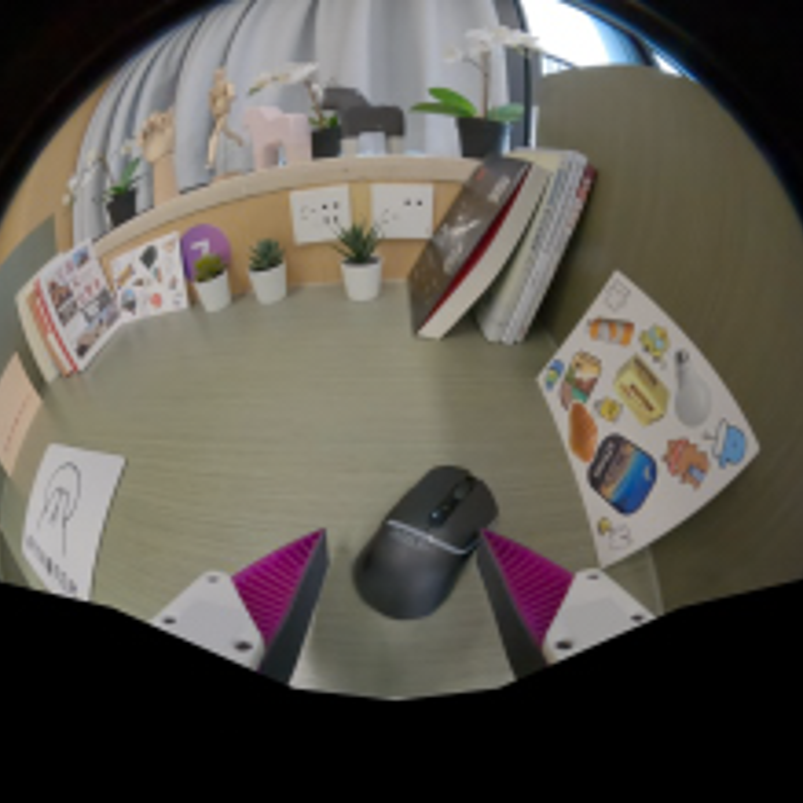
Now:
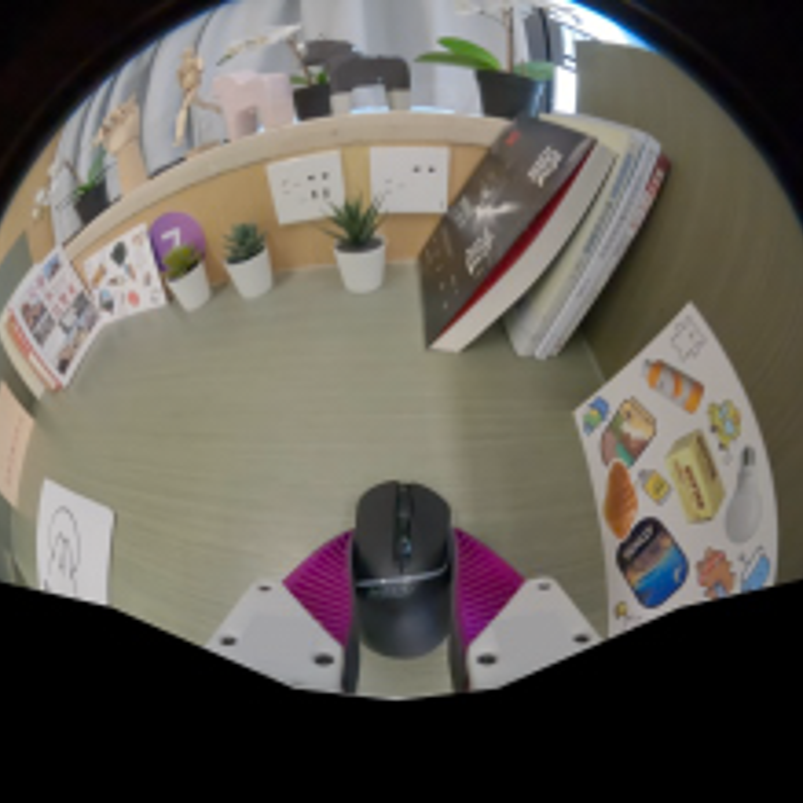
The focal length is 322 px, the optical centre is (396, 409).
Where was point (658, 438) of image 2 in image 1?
[604, 372]
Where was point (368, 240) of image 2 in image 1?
[368, 257]
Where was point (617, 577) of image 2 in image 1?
[593, 496]
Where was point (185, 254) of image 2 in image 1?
[212, 262]
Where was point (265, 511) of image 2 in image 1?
[277, 445]
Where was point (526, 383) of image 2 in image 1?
[495, 359]
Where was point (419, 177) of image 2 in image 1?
[410, 209]
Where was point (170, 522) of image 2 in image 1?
[185, 461]
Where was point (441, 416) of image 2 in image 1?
[426, 379]
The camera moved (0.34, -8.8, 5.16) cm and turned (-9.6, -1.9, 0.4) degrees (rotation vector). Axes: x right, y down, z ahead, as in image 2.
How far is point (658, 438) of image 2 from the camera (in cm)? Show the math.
In image 1: (604, 372)
Lens distortion: too large to triangulate
Depth: about 16.2 cm
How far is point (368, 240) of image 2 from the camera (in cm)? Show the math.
In image 1: (368, 257)
Lens distortion: too large to triangulate
Depth: about 32.1 cm
